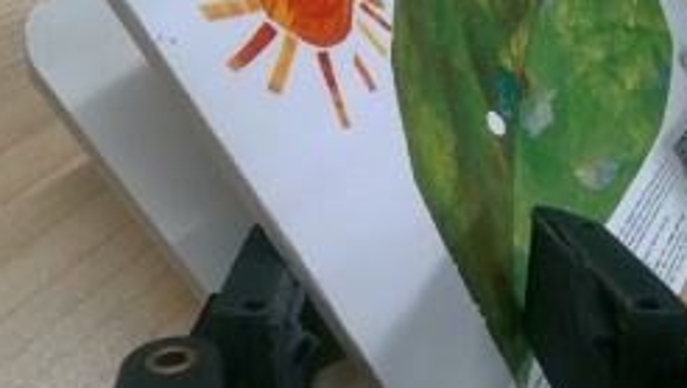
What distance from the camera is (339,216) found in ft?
0.28

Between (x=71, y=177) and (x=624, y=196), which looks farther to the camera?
(x=624, y=196)

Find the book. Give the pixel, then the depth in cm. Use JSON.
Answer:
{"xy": [434, 99], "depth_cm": 10.5}

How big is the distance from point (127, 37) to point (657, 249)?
5.73 inches

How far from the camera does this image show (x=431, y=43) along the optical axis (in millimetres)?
109

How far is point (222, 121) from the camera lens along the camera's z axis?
7.9 centimetres

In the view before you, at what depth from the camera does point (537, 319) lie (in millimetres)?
98

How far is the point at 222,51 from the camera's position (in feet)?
0.27

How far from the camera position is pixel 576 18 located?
0.541ft

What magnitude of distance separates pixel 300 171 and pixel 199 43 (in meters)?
0.02

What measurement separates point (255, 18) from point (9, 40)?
94 mm

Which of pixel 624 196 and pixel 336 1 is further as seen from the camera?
pixel 624 196

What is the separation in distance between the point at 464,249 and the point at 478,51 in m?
0.04

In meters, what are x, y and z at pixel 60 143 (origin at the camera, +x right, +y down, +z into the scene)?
(-0.064, -0.011, 0.140)

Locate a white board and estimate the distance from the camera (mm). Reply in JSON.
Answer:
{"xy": [99, 110], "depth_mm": 97}

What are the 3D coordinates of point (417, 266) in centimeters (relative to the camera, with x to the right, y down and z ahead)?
(1.1, 1.1, 9.2)

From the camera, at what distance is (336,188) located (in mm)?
87

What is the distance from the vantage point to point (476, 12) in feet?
0.41

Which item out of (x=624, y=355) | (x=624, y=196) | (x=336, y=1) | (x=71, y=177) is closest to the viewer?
(x=624, y=355)
